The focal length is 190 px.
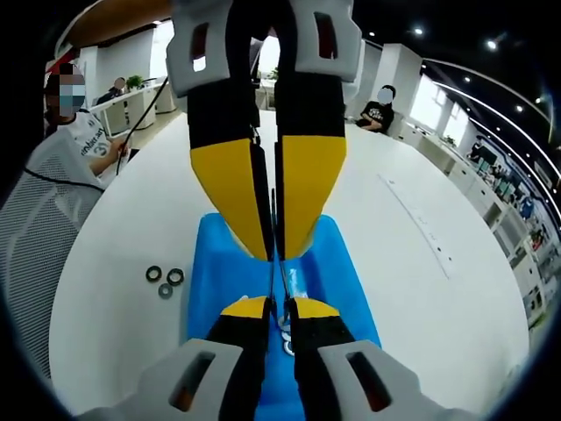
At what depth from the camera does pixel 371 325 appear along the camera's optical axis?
0.100 meters

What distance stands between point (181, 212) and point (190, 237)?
0.045 metres

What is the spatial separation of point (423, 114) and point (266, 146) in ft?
16.728

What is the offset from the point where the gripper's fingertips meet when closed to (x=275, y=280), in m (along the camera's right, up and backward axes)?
(-0.010, -0.002, -0.046)

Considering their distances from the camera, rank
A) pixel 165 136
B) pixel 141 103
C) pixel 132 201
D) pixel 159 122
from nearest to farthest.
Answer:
pixel 132 201
pixel 165 136
pixel 141 103
pixel 159 122

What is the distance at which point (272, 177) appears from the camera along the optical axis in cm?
30.5

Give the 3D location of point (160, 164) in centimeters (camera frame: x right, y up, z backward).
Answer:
(-23.1, 9.5, -29.0)

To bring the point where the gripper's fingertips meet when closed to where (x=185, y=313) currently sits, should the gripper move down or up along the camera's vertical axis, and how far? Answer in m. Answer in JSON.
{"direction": "down", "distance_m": 0.026}

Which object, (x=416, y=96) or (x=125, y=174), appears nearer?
(x=125, y=174)

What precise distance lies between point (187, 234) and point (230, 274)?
73 mm

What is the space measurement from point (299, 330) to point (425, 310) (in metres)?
0.211

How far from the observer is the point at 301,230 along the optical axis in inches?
2.58

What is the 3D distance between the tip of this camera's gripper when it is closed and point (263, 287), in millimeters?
45

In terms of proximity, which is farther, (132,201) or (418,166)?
(418,166)

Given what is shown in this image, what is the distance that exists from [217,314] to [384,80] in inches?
188.44

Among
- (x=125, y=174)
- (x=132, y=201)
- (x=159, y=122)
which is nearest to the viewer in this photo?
(x=132, y=201)

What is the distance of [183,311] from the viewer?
13.2 centimetres

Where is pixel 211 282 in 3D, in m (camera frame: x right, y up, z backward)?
(-0.063, -0.061, -0.150)

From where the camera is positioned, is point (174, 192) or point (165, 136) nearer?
point (174, 192)

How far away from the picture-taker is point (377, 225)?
26.1cm

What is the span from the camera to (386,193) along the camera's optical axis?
1.120 feet

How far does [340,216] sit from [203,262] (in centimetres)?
19.9

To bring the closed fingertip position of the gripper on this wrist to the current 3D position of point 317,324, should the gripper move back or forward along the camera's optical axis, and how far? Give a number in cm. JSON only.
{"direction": "back", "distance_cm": 5.3}

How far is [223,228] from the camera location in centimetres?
15.7

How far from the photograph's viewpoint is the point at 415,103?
298.5 cm

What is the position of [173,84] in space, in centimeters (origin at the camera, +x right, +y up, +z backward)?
(-4.0, 4.7, -4.7)

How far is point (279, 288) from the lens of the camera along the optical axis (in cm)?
16.6
